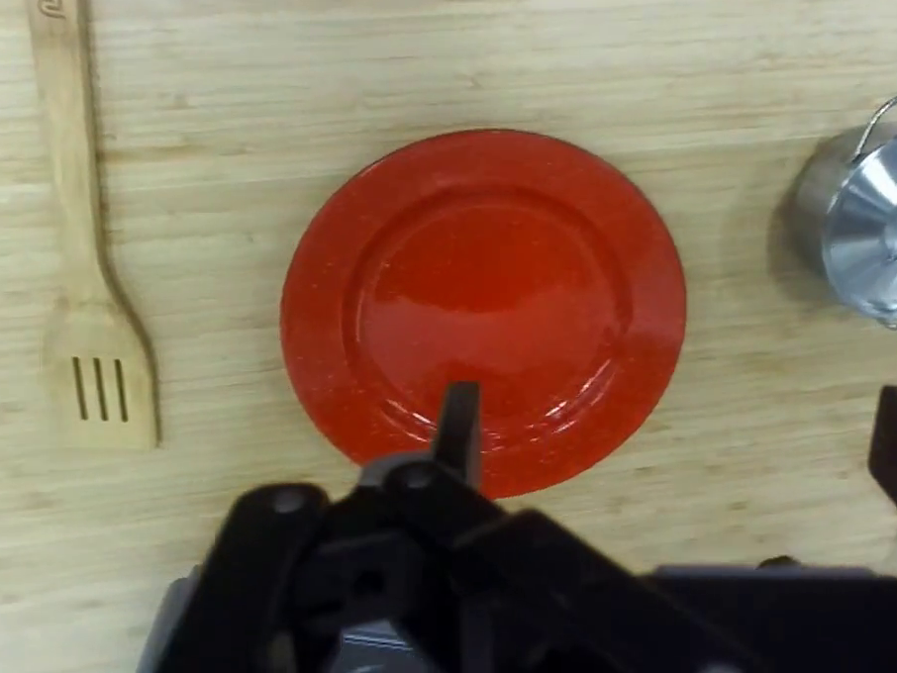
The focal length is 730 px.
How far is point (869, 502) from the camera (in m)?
0.608
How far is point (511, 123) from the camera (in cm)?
43.1
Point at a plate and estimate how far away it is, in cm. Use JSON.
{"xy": [488, 273], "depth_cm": 46.5}
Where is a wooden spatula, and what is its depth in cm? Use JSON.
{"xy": [100, 377], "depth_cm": 45.3}
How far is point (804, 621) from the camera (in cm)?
8.8
